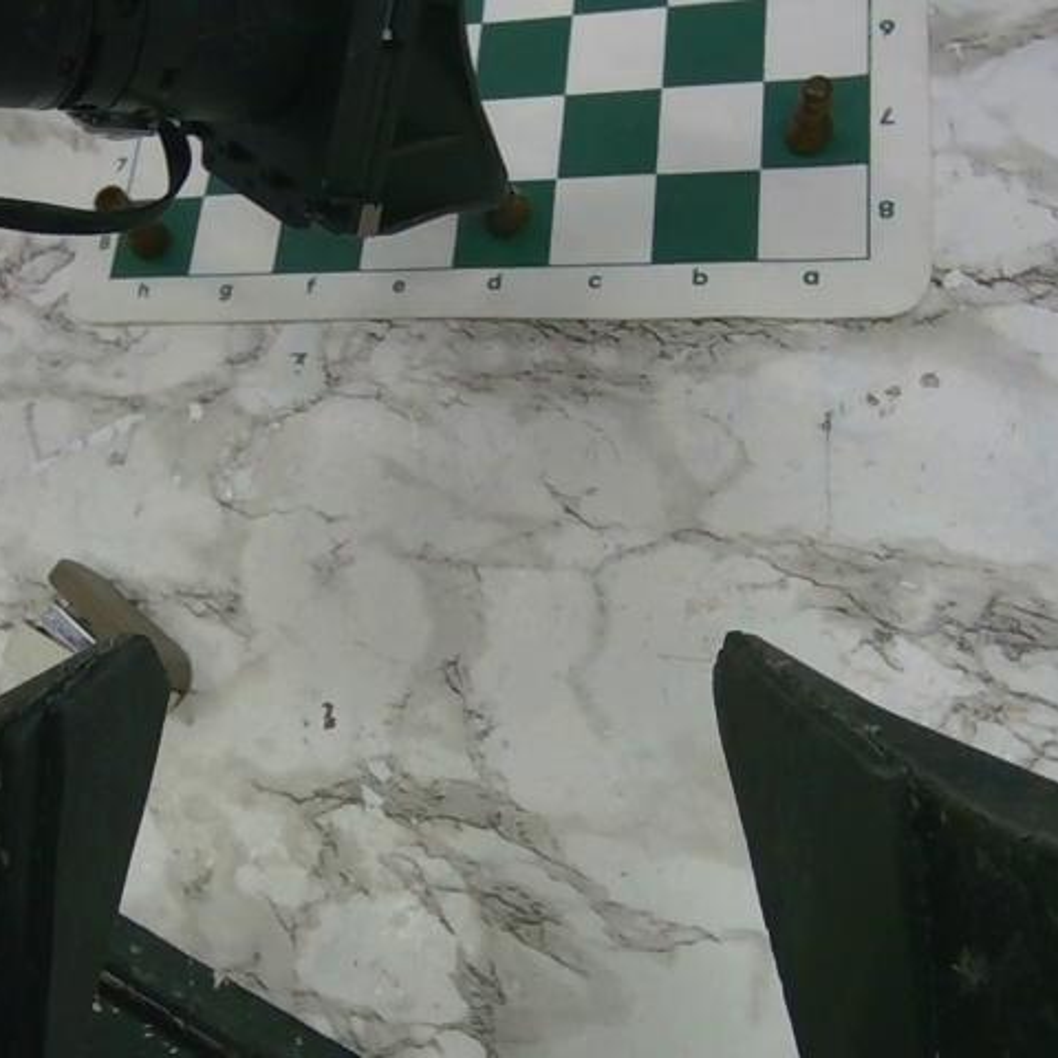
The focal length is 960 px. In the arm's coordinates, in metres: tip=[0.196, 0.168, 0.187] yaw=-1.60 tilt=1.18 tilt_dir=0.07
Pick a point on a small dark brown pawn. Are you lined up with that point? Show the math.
Small dark brown pawn: at (810, 131)
Going straight down, the gripper lands at: (581, 744)
Error right in the picture ≈ 0.090 m
Error up in the picture ≈ 0.205 m
Picture right, in the arm's axes = (cos(yaw), sin(yaw)) = (cos(-1.60), sin(-1.60)) = (-0.029, -1.000)
Picture up, in the arm's axes = (-sin(yaw), cos(yaw)) = (1.000, -0.029)
Move = error right · picture right + error up · picture up = 0.090 · (-0.029, -1.000) + 0.205 · (1.000, -0.029) = (0.202, -0.096) m
Goal = tip + move = (0.196, 0.168) + (0.202, -0.096) = (0.398, 0.072) m
Distance to move = √(0.202² + (-0.096)²) = 0.224 m
Lined up (within 0.02 m)? 0.224 ≥ 0.02, so no
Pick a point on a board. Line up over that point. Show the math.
Board: at (693, 225)
Going straight down, the gripper lands at: (581, 744)
Error right in the picture ≈ 0.049 m
Error up in the picture ≈ 0.182 m
Picture right, in the arm's axes = (cos(yaw), sin(yaw)) = (cos(-1.60), sin(-1.60)) = (-0.029, -1.000)
Picture up, in the arm's axes = (-sin(yaw), cos(yaw)) = (1.000, -0.029)
Move = error right · picture right + error up · picture up = 0.049 · (-0.029, -1.000) + 0.182 · (1.000, -0.029) = (0.181, -0.054) m
Goal = tip + move = (0.196, 0.168) + (0.181, -0.054) = (0.377, 0.114) m
Distance to move = √(0.181² + (-0.054)²) = 0.189 m
Lined up before moving (within 0.02 m)? 0.189 ≥ 0.02, so no
